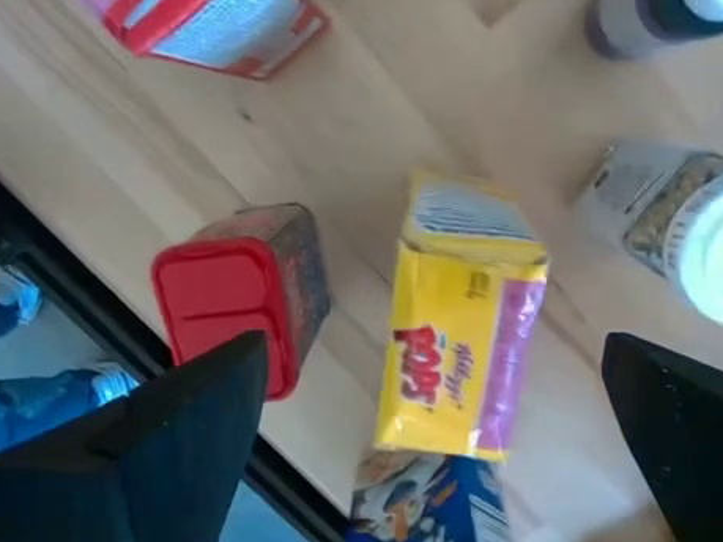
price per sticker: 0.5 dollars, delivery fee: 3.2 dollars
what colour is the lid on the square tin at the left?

red

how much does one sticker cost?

0.5 dollars

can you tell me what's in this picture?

a gripper's dark fingers are over a wooden table with small cereal boxes, a tin and some jars on it.

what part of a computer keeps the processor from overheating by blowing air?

the cooling fan

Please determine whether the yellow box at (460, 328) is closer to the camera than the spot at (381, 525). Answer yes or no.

yes

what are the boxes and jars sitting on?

they're sitting on a light wooden surface.

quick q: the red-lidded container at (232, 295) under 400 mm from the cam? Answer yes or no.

yes

